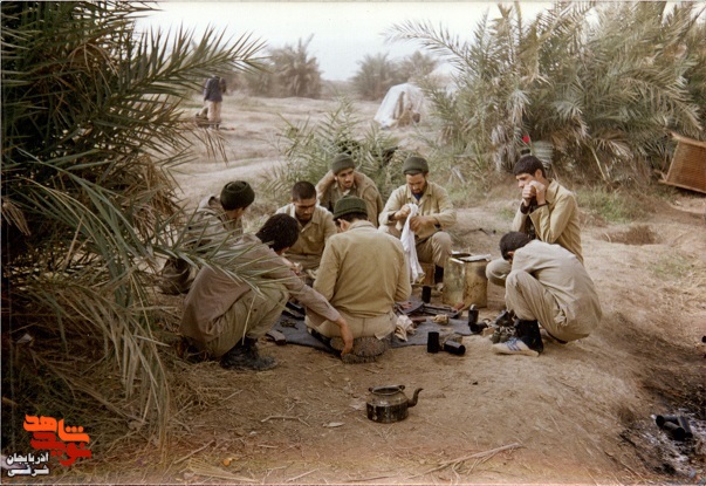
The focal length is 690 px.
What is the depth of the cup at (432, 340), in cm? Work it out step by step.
Edge pixels: (433, 330), (433, 353)
Physical span ≈ 18.7 cm
Span in the image = 353 − 330 = 23 px
Distance = focal length × physical span / span in the image = 690 × 18.7 / 23 = 561.0 cm
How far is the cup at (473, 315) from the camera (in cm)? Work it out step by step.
Edge pixels: (473, 304), (472, 324)
Physical span ≈ 18.9 cm
Span in the image = √((473 − 472)² + (324 − 304)²) = 20 px
Distance = focal length × physical span / span in the image = 690 × 18.9 / 20 = 652.0 cm
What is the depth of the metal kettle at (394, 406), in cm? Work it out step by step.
Edge pixels: (365, 406), (418, 401)
Physical span ≈ 33.8 cm
Span in the image = √((418 − 365)² + (406 − 401)²) = 53 px
Distance = focal length × physical span / span in the image = 690 × 33.8 / 53 = 440.0 cm
